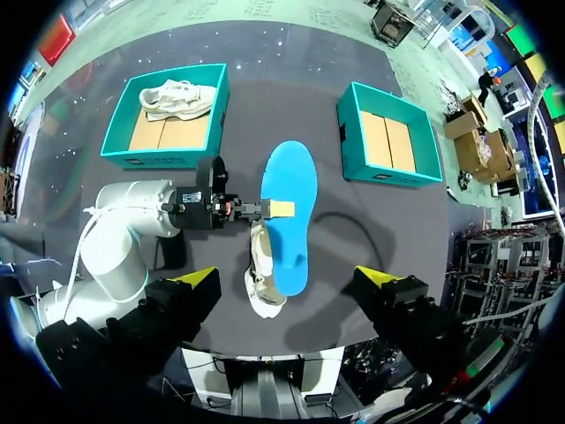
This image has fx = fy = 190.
Measured point to point, the point at (162, 131) and the insole at pixel (288, 216) are 54.6 cm apart.
Between the point at (229, 237) and the insole at pixel (288, 216), the one that lies farther from the camera is the point at (229, 237).
The distance between the lens and the point at (277, 119) is 57.3 cm.
The point at (351, 280) has a depth from the camera of 55.1 cm.
Of the point at (162, 131) and the point at (296, 282), the more remote from the camera is the point at (162, 131).
The depth of the point at (372, 140) exceeds that of the point at (244, 306) by 12.6 cm.
